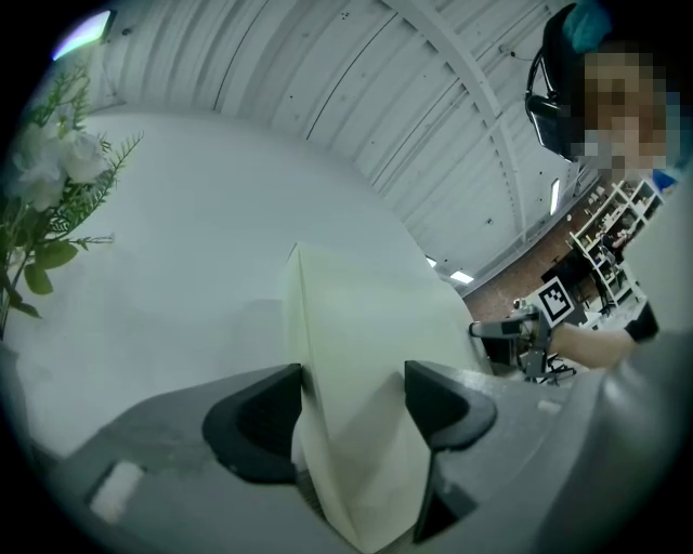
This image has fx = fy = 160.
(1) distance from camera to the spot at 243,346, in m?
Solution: 0.139 metres
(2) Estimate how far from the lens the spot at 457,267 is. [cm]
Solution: 353.7 centimetres
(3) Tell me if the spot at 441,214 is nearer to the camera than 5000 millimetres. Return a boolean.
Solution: true
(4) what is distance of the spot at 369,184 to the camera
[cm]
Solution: 95.6 centimetres
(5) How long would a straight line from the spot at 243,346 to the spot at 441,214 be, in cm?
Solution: 256.4 centimetres
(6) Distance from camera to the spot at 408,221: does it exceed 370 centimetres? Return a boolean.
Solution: false
